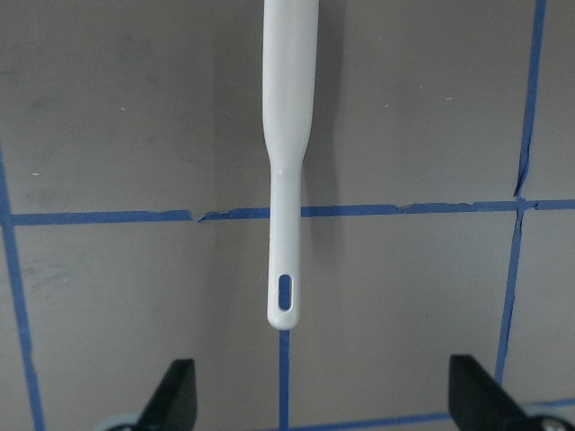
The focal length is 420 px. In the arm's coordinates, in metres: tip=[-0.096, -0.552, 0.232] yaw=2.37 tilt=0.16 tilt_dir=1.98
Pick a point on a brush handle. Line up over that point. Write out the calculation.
Brush handle: at (290, 20)
Spot straight below the gripper: (276, 260)
Offset right in the image ≈ 0.017 m
Offset up in the image ≈ 0.173 m
Image right, in the arm's axes = (cos(yaw), sin(yaw)) = (cos(2.37), sin(2.37)) = (-0.717, 0.697)
Image up, in the arm's axes = (-sin(yaw), cos(yaw)) = (-0.697, -0.717)
Move = offset right × image right + offset up × image up = 0.017 × (-0.717, 0.697) + 0.173 × (-0.697, -0.717) = (-0.133, -0.112) m
Goal = tip + move = (-0.096, -0.552) + (-0.133, -0.112) = (-0.229, -0.664) m
Length of the move = √((-0.133)² + (-0.112)²) = 0.174 m
Lined up before moving (within 0.02 m)? 0.174 ≥ 0.02, so no
